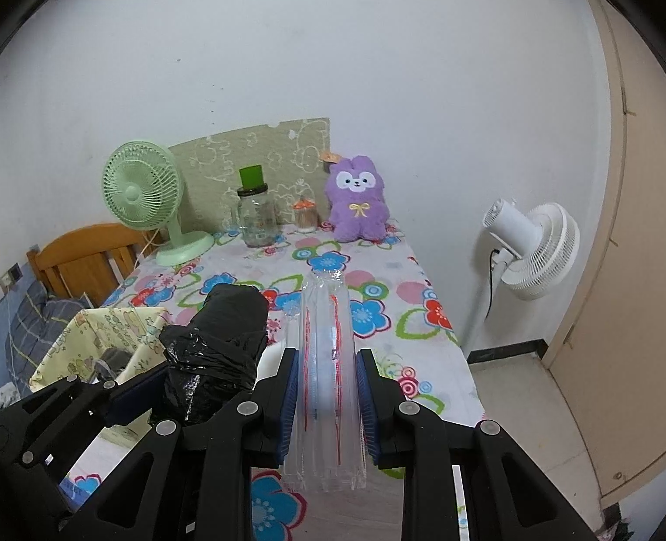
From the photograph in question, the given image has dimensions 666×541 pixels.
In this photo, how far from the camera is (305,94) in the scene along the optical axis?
1.864 ft

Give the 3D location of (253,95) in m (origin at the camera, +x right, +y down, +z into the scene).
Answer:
(-0.198, -0.452, 0.561)

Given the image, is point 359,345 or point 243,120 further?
point 243,120

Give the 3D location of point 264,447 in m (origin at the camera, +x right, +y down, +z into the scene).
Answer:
(-0.019, 0.050, 0.062)

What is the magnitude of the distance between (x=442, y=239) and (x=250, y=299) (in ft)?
2.436

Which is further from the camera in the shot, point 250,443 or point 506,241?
point 506,241

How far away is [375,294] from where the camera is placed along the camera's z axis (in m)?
0.435

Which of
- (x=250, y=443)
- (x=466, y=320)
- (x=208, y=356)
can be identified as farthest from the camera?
(x=466, y=320)

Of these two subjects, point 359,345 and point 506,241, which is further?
point 506,241

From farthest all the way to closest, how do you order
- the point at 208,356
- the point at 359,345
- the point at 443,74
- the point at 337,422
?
the point at 443,74
the point at 359,345
the point at 208,356
the point at 337,422

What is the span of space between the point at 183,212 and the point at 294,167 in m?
0.365

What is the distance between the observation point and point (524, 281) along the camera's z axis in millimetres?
553

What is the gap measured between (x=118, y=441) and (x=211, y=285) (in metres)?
0.352

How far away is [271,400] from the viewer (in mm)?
79

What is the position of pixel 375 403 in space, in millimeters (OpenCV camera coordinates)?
(14, 43, 79)

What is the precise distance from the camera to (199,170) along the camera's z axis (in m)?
0.653

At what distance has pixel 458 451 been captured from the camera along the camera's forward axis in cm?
5.9

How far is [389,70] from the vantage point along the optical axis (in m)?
0.531

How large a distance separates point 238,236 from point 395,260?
422 millimetres

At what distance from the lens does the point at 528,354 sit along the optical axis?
1101 millimetres

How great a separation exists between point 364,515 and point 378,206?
56.9 cm

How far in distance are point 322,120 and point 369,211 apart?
10.71 inches

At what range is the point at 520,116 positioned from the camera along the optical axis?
0.557 m
